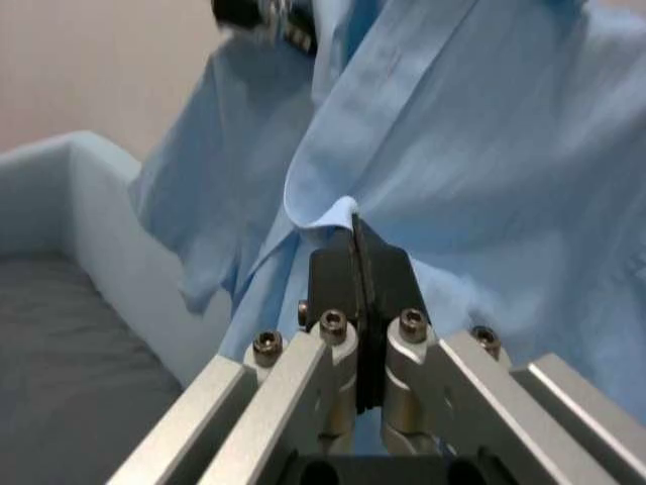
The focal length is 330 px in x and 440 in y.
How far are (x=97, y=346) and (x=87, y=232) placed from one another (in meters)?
0.404

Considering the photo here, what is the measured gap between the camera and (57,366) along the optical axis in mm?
877

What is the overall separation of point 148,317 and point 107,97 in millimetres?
611

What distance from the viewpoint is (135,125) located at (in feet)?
3.600

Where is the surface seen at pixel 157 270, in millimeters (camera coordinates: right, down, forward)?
(-511, 60, 1028)

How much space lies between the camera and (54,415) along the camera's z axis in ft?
2.530

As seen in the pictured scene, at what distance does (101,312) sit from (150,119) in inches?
20.50

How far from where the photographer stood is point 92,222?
47.05 inches

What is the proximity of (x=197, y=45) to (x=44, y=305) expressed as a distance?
0.784 m

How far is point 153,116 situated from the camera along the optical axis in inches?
41.43

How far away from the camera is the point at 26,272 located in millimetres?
1127

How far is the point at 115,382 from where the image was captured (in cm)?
91.1

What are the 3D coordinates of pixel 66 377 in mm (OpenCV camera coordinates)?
(-677, 264, 862)

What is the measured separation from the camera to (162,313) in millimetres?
1033

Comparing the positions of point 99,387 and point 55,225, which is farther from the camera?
point 55,225

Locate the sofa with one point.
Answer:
[61, 182]

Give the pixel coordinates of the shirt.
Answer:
(485, 152)
